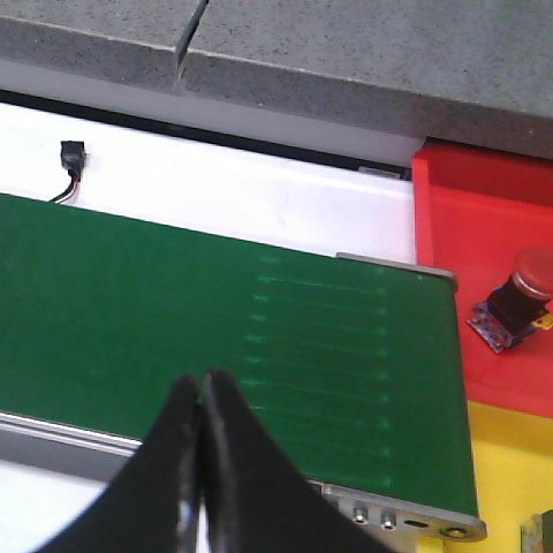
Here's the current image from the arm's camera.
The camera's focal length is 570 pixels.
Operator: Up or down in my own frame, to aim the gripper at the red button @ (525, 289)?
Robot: Go down.
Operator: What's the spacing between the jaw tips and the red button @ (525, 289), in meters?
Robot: I estimate 0.327m.
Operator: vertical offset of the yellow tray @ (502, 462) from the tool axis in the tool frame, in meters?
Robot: You'd move 0.172m down.
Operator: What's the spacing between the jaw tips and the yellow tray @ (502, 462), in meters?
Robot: I estimate 0.321m.
